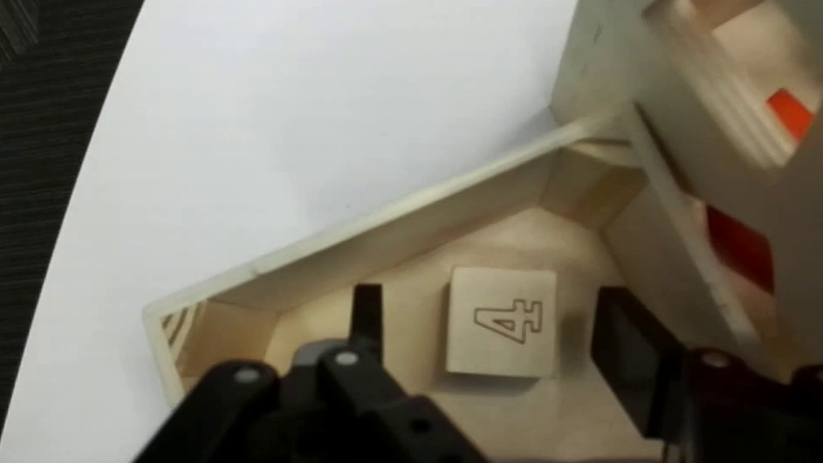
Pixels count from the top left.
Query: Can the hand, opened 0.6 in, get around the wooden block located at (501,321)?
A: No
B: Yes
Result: A: No
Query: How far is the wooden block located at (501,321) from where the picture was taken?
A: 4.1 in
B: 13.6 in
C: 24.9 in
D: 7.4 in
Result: D: 7.4 in
